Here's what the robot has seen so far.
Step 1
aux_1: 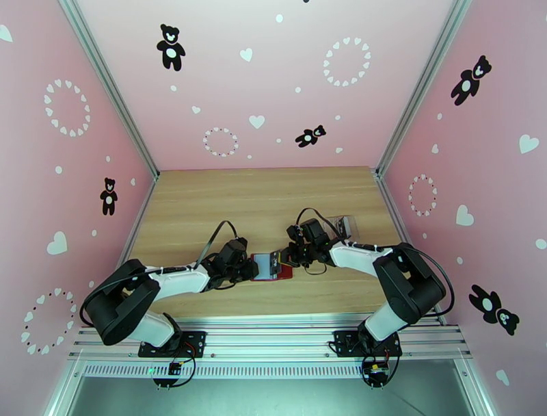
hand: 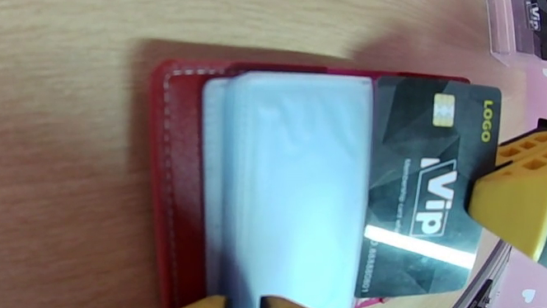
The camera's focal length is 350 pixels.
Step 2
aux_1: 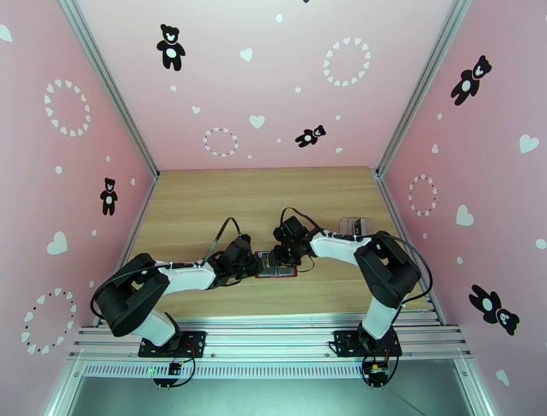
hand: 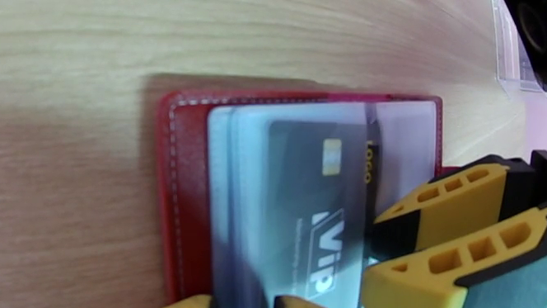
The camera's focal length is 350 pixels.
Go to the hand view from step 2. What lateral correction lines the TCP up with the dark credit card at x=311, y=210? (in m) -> Right: 0.020 m.
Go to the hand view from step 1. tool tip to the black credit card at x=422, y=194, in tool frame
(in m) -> Right: 0.065 m, up: 0.014 m and forward: 0.032 m.
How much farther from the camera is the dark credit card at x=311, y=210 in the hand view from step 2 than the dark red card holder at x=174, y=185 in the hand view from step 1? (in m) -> 0.024 m.
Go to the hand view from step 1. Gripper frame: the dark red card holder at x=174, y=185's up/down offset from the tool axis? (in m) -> Up: 0.037 m.
